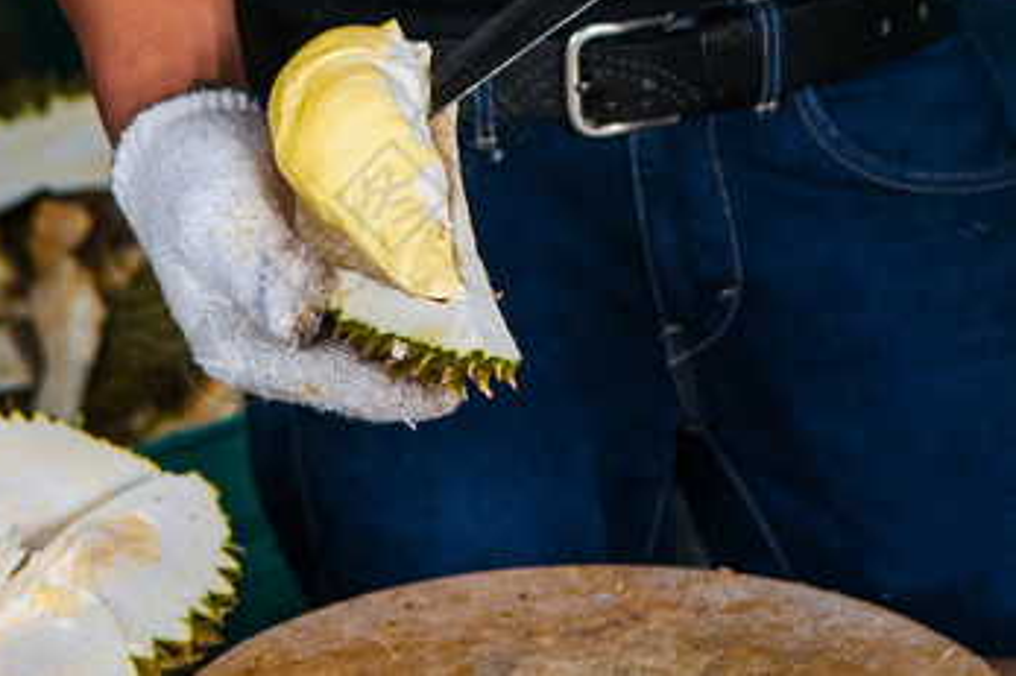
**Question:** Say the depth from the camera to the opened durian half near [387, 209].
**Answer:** 74.9 cm

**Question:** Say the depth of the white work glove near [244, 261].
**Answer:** 77.8 cm

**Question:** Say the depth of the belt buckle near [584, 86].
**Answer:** 91.5 cm

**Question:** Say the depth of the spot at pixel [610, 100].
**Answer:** 91.7 cm

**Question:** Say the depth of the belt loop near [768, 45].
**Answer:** 91.5 cm

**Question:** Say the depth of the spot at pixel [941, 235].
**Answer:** 91.7 cm

